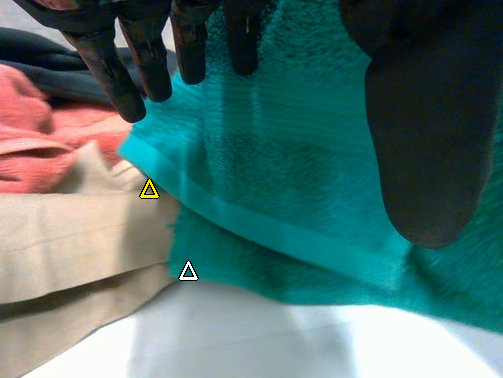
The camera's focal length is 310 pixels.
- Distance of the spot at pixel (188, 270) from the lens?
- around 7.3 inches
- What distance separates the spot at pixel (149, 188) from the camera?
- around 8.7 inches
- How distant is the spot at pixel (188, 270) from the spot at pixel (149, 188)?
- around 2.8 inches
